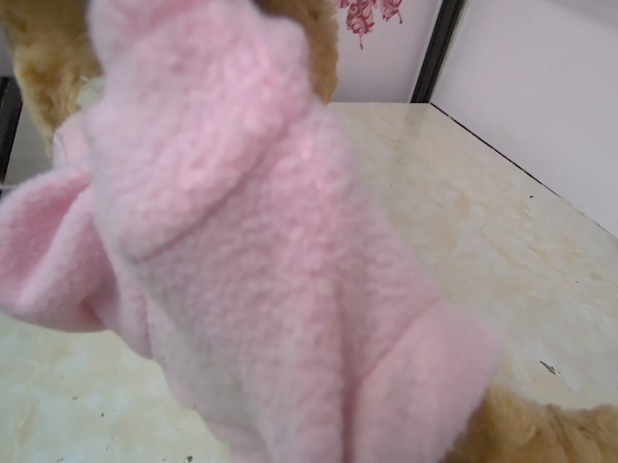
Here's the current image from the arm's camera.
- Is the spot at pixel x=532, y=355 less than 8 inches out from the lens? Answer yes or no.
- No.
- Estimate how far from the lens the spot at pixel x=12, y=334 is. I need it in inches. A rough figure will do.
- 10 inches.
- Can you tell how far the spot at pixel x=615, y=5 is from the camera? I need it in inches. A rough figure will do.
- 20 inches.
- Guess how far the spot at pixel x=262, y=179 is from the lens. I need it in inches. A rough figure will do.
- 2 inches.
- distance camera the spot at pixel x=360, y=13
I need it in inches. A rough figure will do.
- 26 inches.
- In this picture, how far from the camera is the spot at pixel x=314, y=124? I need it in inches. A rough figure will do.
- 2 inches.
